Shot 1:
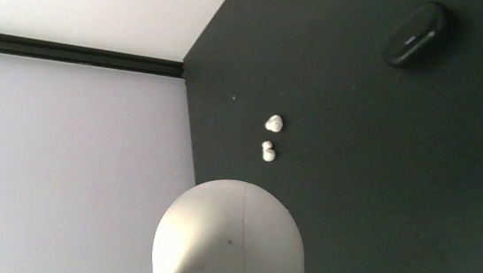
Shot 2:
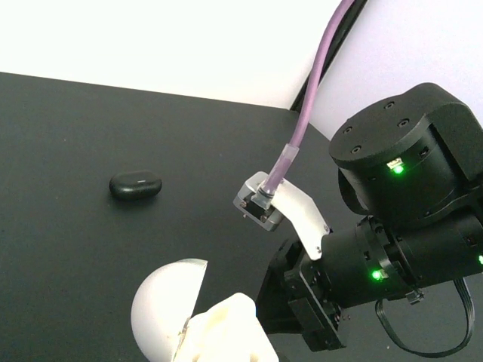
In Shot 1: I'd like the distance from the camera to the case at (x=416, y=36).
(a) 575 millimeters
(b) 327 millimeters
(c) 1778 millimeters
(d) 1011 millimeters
b
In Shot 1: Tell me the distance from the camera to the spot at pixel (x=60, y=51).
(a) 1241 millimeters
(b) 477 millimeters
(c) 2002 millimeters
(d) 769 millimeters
d
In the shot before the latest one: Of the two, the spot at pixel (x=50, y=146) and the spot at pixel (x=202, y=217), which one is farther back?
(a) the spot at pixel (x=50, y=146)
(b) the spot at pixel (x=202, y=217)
a
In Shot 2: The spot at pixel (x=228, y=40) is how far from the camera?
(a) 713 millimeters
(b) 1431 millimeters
a
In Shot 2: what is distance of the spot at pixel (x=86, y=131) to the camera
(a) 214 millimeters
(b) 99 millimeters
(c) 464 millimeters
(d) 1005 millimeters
c
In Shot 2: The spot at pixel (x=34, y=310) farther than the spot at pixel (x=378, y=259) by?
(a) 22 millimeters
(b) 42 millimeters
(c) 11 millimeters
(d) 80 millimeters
b
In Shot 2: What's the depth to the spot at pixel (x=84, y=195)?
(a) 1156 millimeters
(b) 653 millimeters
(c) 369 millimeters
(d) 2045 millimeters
c
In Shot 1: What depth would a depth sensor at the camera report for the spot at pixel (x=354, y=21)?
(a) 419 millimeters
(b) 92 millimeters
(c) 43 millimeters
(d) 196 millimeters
a
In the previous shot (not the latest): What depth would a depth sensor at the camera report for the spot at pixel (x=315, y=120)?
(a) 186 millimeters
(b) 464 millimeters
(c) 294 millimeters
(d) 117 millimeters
b
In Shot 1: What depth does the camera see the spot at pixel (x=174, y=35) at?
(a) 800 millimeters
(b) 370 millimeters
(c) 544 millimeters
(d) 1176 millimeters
a
